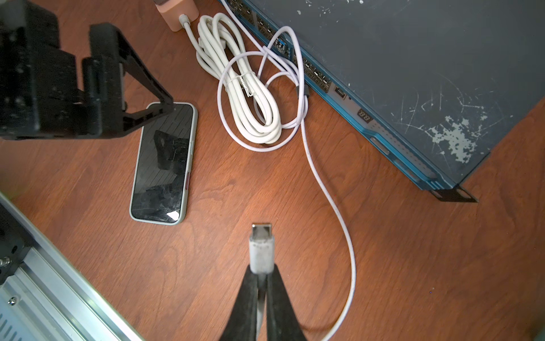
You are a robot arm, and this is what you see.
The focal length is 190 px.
point x=98, y=227-point x=299, y=19 closer to camera: Point x=299, y=19
lens-to-point x=108, y=169 distance: 0.27 m
point x=103, y=313 depth value: 0.24 m
